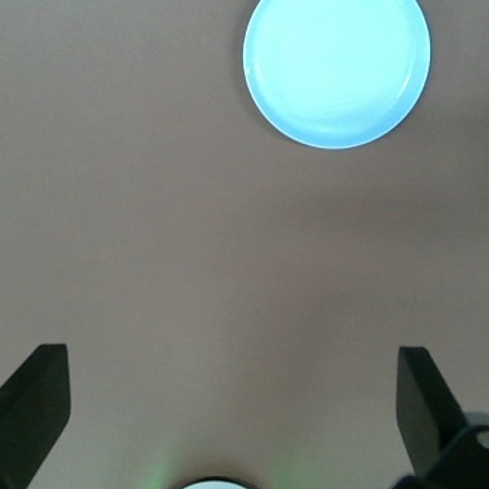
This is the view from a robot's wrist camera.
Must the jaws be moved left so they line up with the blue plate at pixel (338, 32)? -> No.
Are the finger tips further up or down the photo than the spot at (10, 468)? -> Up.
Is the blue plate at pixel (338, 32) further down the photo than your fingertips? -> No.
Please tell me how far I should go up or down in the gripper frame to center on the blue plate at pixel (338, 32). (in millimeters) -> 162 up
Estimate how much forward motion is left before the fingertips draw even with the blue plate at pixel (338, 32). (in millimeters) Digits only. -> 411
